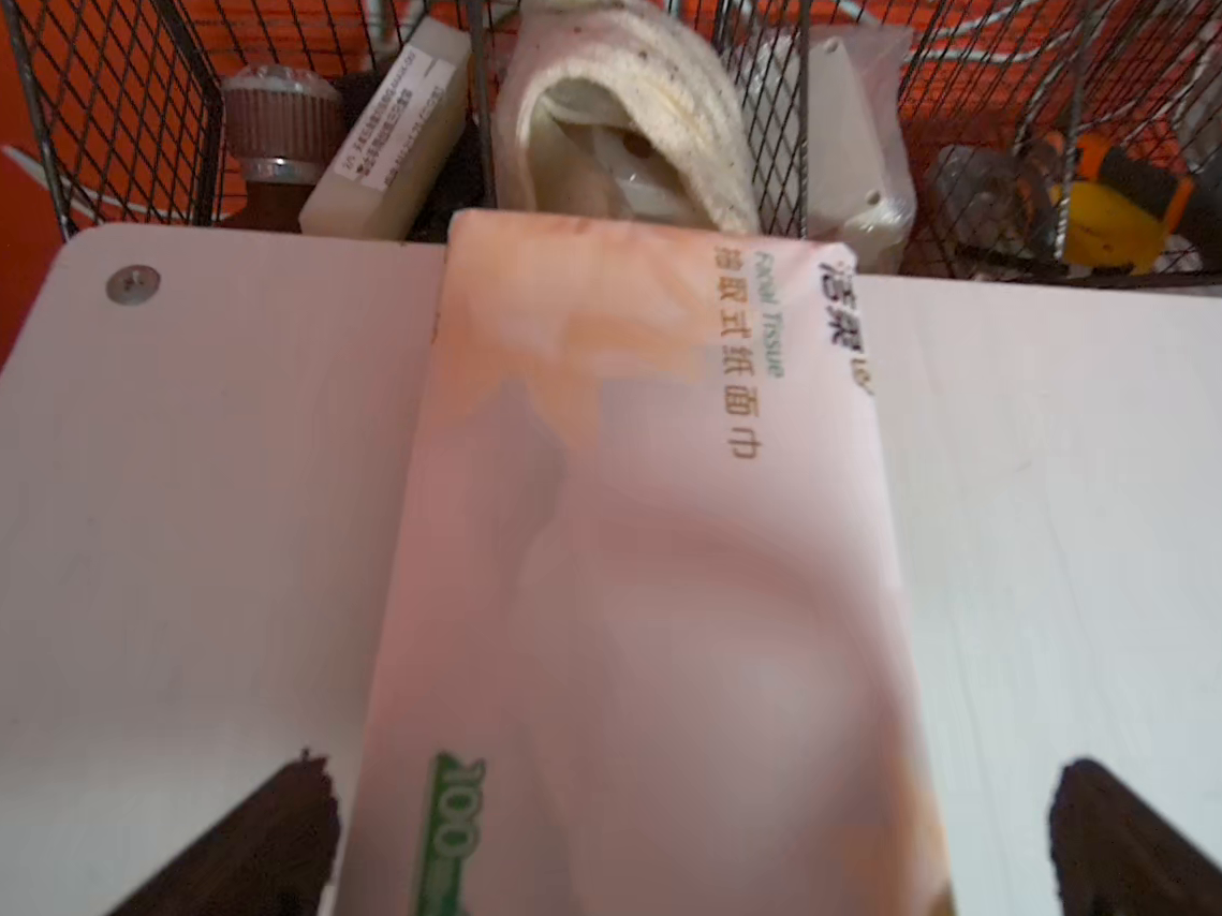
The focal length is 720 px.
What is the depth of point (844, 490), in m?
0.132
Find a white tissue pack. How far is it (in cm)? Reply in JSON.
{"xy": [646, 850], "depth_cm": 9.6}
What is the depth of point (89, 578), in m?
0.149
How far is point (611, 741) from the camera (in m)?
0.102
